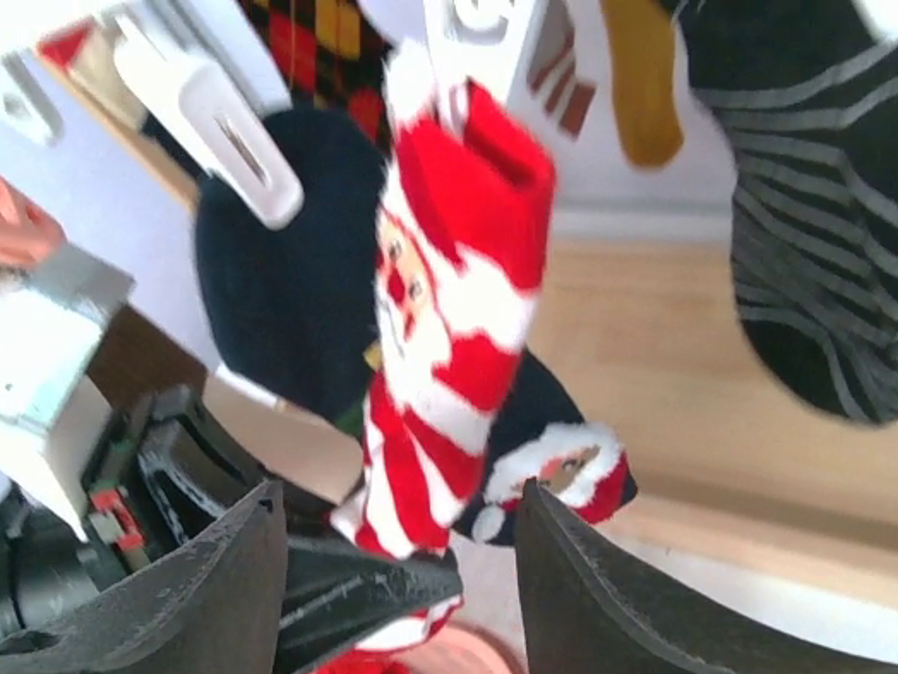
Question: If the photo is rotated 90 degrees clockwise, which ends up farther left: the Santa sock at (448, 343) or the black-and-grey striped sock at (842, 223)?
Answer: the Santa sock

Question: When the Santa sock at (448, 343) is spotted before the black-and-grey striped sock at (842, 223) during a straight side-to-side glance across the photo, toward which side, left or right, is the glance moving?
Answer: right

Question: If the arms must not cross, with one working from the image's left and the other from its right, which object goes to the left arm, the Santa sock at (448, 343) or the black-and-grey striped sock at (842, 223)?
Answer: the Santa sock

